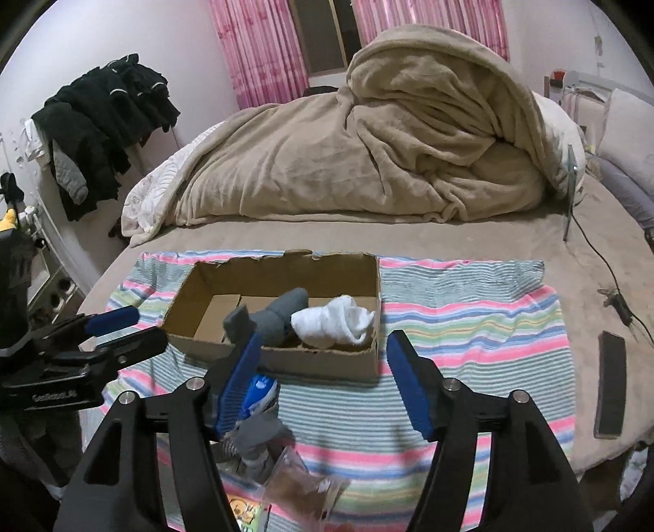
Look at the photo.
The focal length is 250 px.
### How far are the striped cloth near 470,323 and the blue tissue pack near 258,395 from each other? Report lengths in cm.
24 cm

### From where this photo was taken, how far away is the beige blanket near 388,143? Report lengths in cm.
42 cm

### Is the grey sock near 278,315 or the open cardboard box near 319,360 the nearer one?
the open cardboard box

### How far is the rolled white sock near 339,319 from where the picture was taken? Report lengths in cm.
22 cm

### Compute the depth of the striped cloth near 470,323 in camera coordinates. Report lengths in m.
0.25 m

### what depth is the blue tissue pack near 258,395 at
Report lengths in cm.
22 cm

